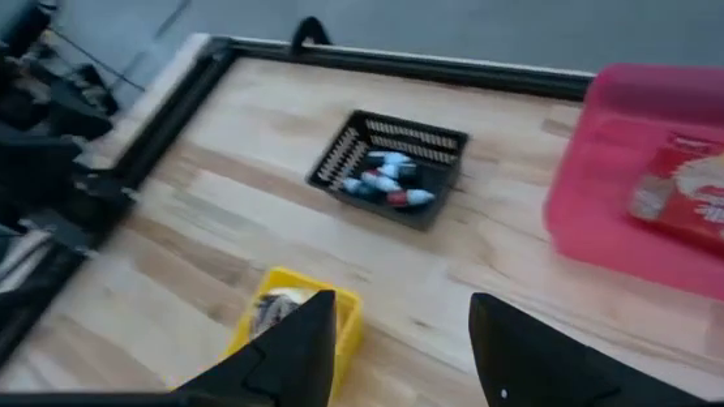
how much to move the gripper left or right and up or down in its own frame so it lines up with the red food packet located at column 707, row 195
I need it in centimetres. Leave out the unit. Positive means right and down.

[28.4, 3.8]

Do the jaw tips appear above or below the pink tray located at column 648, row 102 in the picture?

below

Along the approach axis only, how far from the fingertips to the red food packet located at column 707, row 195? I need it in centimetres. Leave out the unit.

25.5

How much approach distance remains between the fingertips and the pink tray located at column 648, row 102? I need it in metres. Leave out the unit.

0.338

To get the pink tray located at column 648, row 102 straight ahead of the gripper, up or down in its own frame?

up

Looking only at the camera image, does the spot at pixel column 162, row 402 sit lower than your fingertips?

yes

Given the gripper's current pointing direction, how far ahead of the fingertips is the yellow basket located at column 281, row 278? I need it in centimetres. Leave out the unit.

29.9

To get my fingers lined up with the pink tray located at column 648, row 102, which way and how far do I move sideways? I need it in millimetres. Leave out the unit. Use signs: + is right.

268

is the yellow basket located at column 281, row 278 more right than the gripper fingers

no

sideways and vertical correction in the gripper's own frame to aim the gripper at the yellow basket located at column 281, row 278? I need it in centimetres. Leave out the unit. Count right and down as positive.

[-9.7, 13.9]

